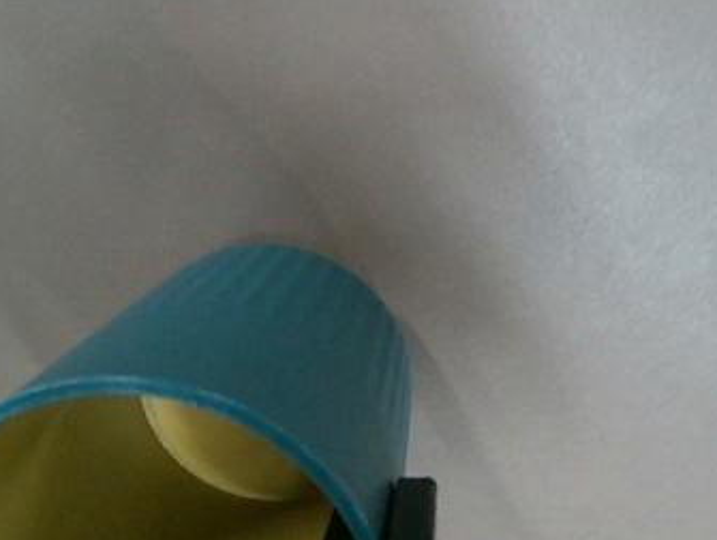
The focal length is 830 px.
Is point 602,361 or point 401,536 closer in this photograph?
point 401,536

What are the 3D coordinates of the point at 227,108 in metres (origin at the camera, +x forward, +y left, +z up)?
(0.222, 0.034, 0.043)

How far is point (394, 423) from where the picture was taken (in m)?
0.186

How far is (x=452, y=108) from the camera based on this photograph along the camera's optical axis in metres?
0.214

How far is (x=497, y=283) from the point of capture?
0.223m

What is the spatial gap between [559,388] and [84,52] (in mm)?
157

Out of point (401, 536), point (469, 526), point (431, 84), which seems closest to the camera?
point (401, 536)

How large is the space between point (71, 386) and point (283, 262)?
86 millimetres

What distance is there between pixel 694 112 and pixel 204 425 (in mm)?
152

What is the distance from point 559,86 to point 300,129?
0.226 ft

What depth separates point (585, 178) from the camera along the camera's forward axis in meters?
0.213

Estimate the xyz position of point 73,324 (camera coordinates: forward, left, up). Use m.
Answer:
(0.242, 0.079, -0.015)

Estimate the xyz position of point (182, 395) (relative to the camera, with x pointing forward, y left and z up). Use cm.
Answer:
(12.8, 2.6, -1.8)

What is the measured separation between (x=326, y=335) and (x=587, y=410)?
0.092 meters

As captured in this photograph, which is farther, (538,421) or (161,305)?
(538,421)

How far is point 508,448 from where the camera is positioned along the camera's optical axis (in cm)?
23.3

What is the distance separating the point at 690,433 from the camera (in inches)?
8.85

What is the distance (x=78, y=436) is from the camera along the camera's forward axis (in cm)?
20.1

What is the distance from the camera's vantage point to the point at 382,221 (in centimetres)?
22.3

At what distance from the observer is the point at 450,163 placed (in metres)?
0.217

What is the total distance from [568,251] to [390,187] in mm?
51

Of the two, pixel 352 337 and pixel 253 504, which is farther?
pixel 253 504

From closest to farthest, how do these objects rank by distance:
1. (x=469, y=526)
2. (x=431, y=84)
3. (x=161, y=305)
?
1. (x=161, y=305)
2. (x=431, y=84)
3. (x=469, y=526)
